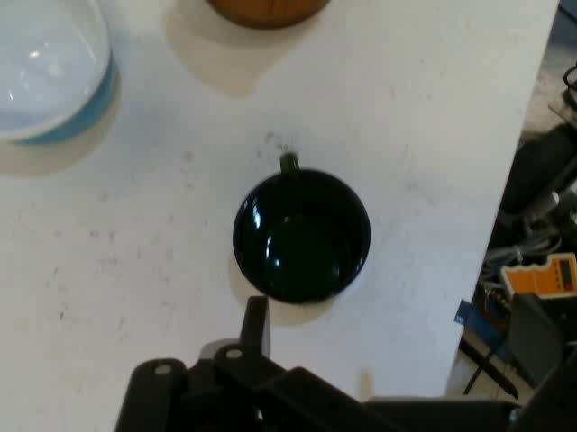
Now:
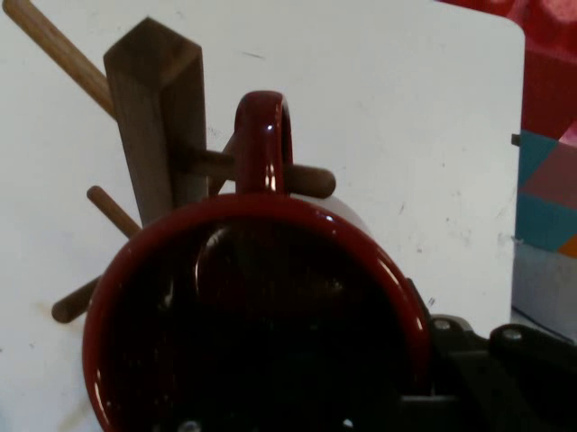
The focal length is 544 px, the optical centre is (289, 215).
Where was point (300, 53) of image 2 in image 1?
out of view
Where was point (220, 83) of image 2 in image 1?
out of view
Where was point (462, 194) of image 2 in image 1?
out of view
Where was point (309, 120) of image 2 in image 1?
out of view
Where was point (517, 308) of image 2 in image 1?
out of view
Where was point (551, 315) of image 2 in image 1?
out of view
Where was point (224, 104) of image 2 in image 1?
out of view
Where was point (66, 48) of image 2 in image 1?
out of view
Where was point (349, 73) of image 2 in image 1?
out of view
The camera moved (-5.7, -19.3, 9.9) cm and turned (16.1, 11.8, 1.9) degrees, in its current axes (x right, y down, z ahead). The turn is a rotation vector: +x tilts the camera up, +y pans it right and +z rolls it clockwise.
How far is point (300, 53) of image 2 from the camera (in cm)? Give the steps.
Match in image 1: out of view, so can't triangulate
Estimated depth ≈ 63.0 cm
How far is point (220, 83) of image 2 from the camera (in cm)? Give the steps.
Match in image 1: out of view, so can't triangulate
Estimated depth ≈ 59.6 cm
